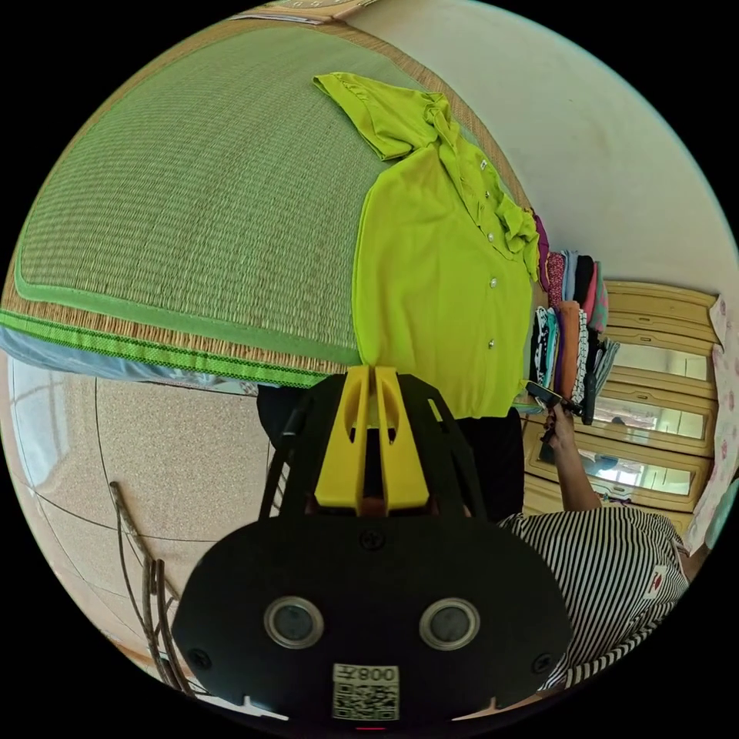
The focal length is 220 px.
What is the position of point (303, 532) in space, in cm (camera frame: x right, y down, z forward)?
(-1.9, 4.2, 4.8)

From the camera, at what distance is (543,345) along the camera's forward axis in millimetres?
797

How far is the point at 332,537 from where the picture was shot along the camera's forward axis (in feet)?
0.156

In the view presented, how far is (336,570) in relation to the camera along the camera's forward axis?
40 millimetres

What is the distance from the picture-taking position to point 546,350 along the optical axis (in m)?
0.787

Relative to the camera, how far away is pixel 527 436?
62.50 inches

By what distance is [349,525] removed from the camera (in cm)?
5.1

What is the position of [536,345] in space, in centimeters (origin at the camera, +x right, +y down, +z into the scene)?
(72.3, -14.1, 79.5)

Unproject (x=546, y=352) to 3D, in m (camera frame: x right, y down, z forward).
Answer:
(0.777, -0.109, 0.787)

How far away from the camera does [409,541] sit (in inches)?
1.84

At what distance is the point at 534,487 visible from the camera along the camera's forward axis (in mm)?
1434

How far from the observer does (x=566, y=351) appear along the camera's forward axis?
2.327 ft
